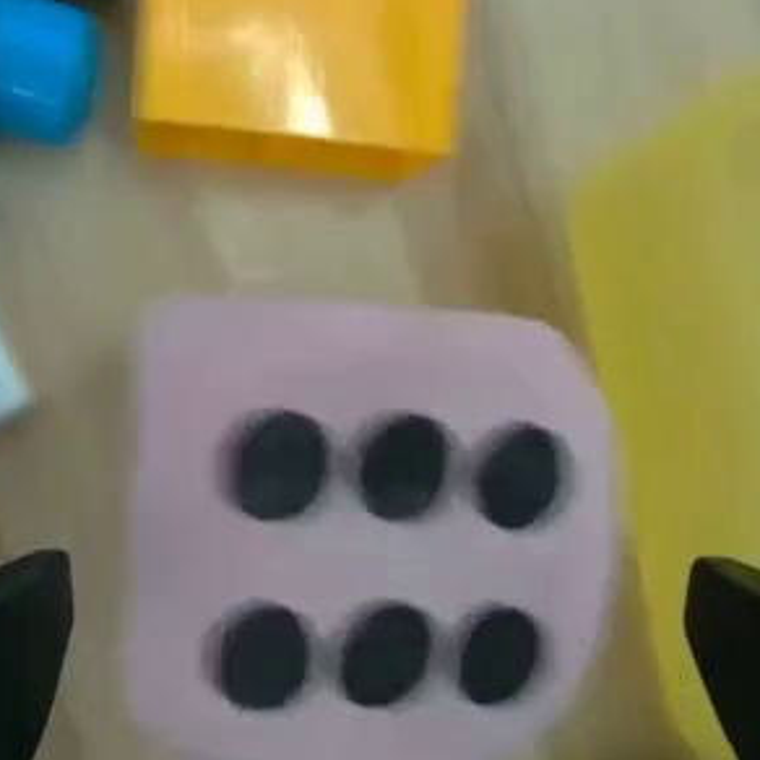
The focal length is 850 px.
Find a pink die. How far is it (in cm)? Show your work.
Pixel: (376, 529)
Edge pixels: (134, 537), (616, 553)
Span in pixels = sqrt((616 - 134)^2 + (553 - 537)^2) = 482 px
True span: about 7.8 cm
Depth = focal length * true span / span in pixels = 850 * 7.8 / 482 = 13.8 cm
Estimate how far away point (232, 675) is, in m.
0.128
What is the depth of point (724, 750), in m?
0.242
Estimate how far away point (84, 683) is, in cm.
20.2
